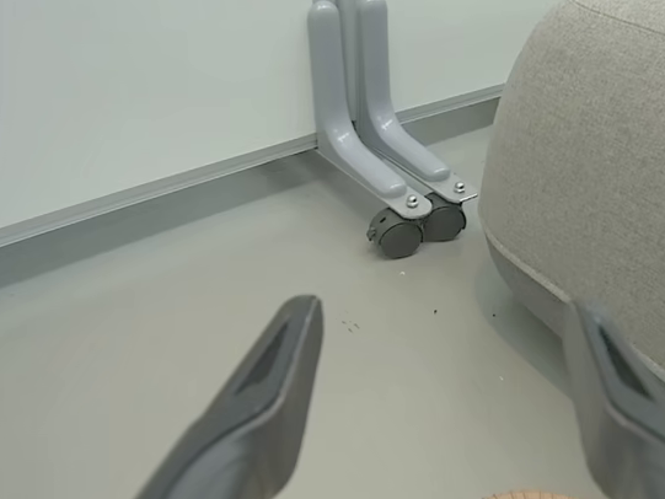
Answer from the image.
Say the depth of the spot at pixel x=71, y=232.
About 0.768 m from the camera.

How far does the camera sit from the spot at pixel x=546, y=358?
Its depth is about 0.576 m.

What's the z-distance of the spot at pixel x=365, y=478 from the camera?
0.485 m from the camera.

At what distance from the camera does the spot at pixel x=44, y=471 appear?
Close to 0.511 m.

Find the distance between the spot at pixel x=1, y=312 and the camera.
Roughly 0.663 m.

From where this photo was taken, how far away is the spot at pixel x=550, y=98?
I'd estimate 0.439 m.

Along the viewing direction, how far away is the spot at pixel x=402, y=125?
About 0.794 m from the camera.

